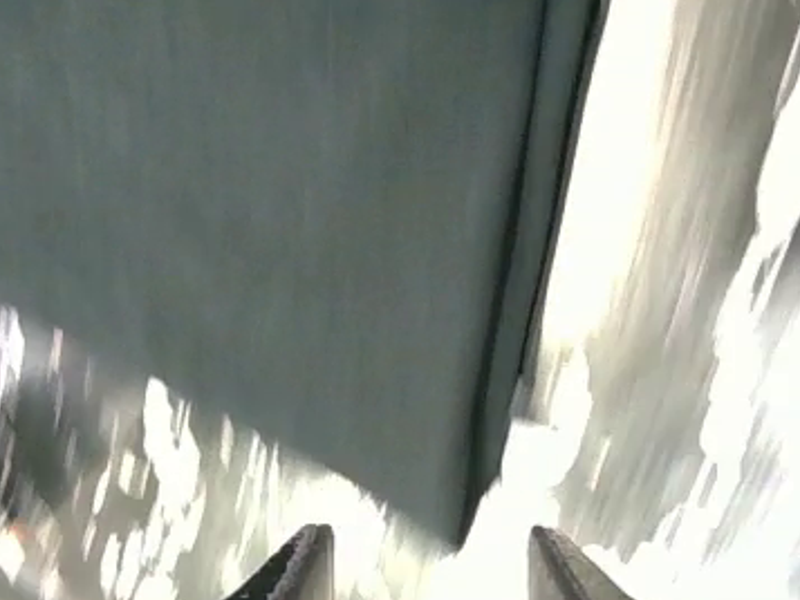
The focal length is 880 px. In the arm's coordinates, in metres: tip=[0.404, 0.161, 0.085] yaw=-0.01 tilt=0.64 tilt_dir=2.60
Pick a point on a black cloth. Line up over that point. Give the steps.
Black cloth: pixel (243, 133)
Where the gripper would land: (611, 360)
Error right in the picture ≈ -0.108 m
Error up in the picture ≈ 0.038 m
Picture right, in the arm's axes = (cos(yaw), sin(yaw)) = (cos(-0.01), sin(-0.01)) = (1.000, -0.010)
Picture up, in the arm's axes = (-sin(yaw), cos(yaw)) = (0.010, 1.000)
Move = error right × picture right + error up × picture up = -0.108 × (1.000, -0.010) + 0.038 × (0.010, 1.000) = (-0.108, 0.039) m
Target = tip + move = (0.404, 0.161) + (-0.108, 0.039) = (0.296, 0.200) m
Length of the move = √((-0.108)² + 0.039²) = 0.115 m
Lined up before the move (within 0.02 m)? 0.115 ≥ 0.02, so no
